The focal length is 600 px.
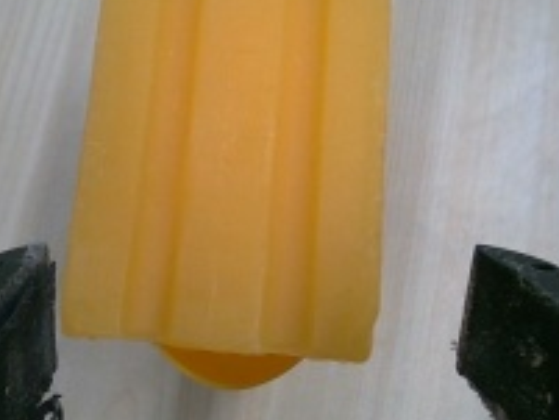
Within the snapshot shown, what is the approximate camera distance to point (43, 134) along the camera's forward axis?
225mm

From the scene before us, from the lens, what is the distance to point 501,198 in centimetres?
23.0

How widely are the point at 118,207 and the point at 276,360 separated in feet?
0.18

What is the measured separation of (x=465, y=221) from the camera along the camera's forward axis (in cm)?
22.8

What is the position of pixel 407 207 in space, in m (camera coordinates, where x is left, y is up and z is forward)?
(-0.046, 0.001, 0.227)

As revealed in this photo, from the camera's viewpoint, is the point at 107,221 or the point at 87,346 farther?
the point at 87,346

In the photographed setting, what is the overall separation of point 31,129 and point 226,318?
0.14 metres

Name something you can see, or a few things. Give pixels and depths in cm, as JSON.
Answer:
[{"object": "orange block", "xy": [229, 132], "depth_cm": 13.7}]

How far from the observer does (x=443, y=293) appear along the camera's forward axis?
221mm

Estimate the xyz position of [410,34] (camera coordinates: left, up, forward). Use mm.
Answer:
(-49, 67, 244)

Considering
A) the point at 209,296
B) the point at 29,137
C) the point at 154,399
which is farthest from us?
the point at 29,137

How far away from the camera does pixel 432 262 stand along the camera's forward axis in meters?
0.22

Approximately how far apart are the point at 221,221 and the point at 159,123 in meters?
0.03

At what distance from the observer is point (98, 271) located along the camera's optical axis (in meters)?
0.13

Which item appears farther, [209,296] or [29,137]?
[29,137]

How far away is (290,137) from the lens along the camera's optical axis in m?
0.14

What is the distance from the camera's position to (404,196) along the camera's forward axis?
0.749ft

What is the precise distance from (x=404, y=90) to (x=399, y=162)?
29mm
